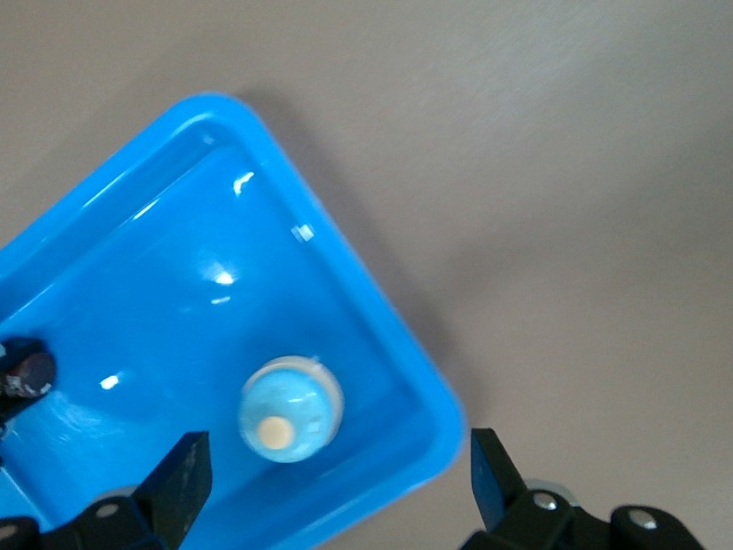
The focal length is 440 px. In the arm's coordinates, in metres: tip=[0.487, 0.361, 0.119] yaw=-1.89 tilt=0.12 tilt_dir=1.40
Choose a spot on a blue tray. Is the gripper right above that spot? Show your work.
Blue tray: pixel (191, 264)
Where the gripper would land: (373, 343)
Error right in the image ≈ -0.118 m
Error up in the image ≈ 0.052 m
Image right, in the arm's axes = (cos(yaw), sin(yaw)) = (cos(-1.89), sin(-1.89)) = (-0.314, -0.949)
Image up, in the arm's axes = (-sin(yaw), cos(yaw)) = (0.949, -0.314)
Move = error right · image right + error up · image up = -0.118 · (-0.314, -0.949) + 0.052 · (0.949, -0.314) = (0.086, 0.096) m
Target = tip + move = (0.487, 0.361) + (0.086, 0.096) = (0.573, 0.457) m
Length of the move = √(0.086² + 0.096²) = 0.129 m
Lined up (within 0.02 m)? 0.129 ≥ 0.02, so no
